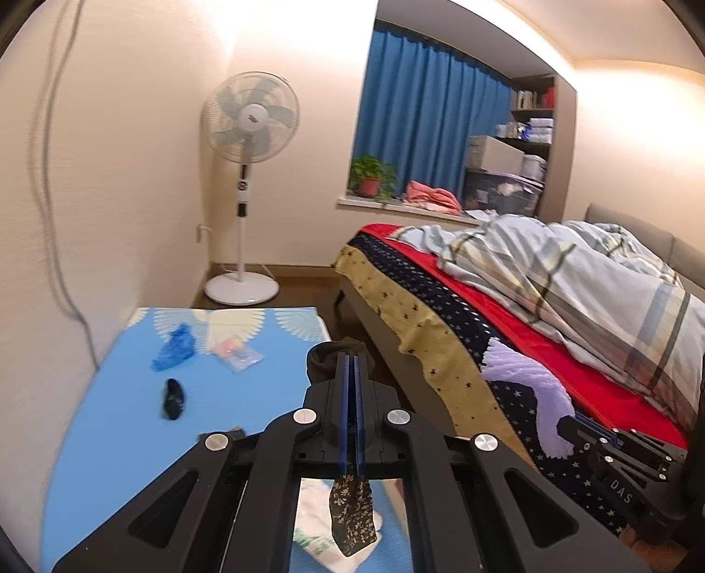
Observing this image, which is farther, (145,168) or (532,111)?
(532,111)

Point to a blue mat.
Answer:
(122, 426)

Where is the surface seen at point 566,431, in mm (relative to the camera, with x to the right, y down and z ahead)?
(166, 111, 150)

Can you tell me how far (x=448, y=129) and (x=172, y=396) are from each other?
2.693m

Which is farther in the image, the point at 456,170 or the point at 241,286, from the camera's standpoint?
the point at 456,170

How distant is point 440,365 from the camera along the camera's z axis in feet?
1.910

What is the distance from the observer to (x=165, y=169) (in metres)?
0.660

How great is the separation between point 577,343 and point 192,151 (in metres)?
1.332

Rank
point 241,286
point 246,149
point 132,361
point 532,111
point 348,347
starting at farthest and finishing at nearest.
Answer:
point 532,111
point 241,286
point 246,149
point 132,361
point 348,347

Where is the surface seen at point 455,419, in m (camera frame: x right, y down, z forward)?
(0.215, 0.276, 0.513)

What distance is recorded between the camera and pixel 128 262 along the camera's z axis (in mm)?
493

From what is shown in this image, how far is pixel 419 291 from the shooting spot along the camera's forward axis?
704 mm

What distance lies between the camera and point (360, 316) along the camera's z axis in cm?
108.6

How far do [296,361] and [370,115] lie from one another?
214.7cm

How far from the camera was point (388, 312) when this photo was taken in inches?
33.89

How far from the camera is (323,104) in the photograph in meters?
1.335

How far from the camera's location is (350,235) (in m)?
1.724

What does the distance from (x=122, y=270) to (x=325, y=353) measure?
1.933ft
